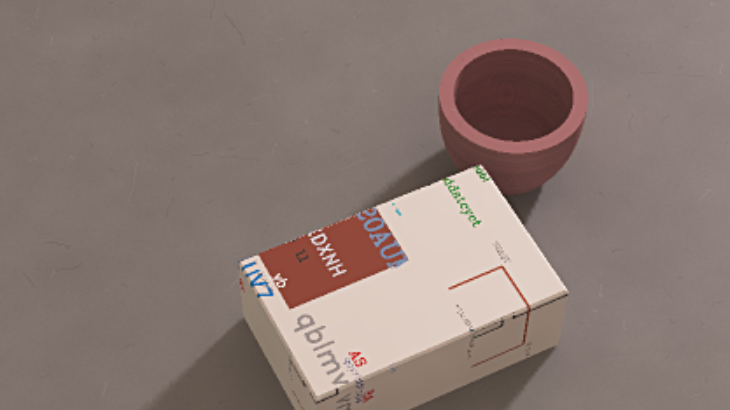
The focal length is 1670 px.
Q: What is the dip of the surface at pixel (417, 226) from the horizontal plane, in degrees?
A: 0°.
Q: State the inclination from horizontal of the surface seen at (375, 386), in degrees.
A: 90°.
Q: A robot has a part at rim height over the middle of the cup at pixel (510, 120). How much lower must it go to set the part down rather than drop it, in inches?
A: 1 inch.
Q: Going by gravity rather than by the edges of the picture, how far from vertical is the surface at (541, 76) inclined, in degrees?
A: 4°.
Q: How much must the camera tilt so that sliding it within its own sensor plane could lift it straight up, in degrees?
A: 53°.
